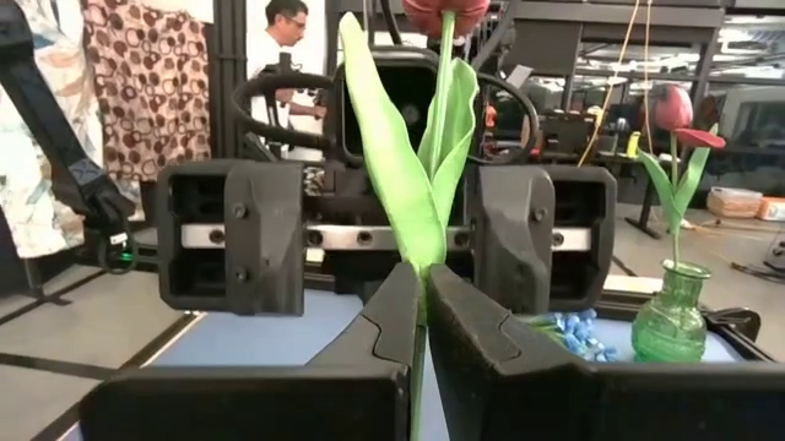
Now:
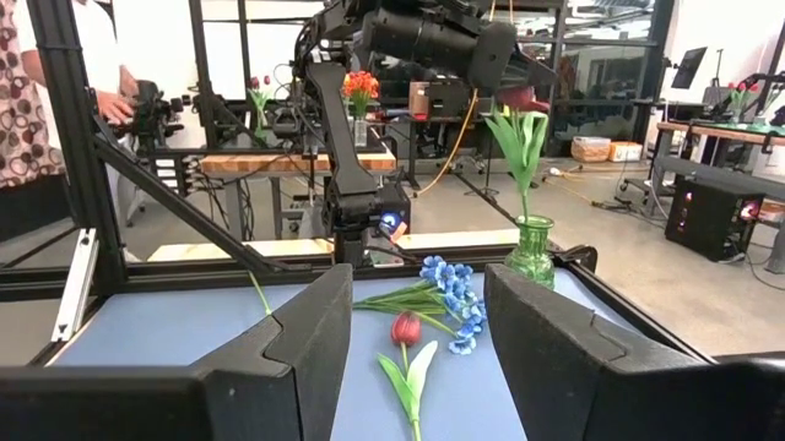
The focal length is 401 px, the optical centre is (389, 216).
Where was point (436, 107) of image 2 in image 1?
[550, 142]
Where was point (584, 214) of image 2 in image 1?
[721, 277]
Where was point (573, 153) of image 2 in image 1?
[709, 205]
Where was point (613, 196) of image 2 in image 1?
[762, 260]
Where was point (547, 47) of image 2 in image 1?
[686, 85]
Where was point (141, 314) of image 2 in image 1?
hidden
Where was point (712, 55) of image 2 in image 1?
out of view
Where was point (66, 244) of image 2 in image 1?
hidden
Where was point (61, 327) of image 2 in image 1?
hidden
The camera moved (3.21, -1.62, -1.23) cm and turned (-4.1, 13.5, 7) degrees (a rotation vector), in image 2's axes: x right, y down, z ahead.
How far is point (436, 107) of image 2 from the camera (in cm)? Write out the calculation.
In image 1: (550, 142)
Lens distortion: small
Corrected for the turn = (550, 142) rotated by (4.1, -13.5, -7) degrees = (439, 104)
Shift in x = 439 - 436 = 3 px, too small to triangulate
Depth by eye ≈ 389.2 cm
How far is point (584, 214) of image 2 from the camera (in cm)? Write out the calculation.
In image 1: (721, 277)
Lens distortion: small
Corrected for the turn = (721, 277) rotated by (4.1, -13.5, -7) degrees = (587, 212)
Shift in x = 587 - 584 = 3 px, too small to triangulate
Depth by eye ≈ 353.6 cm
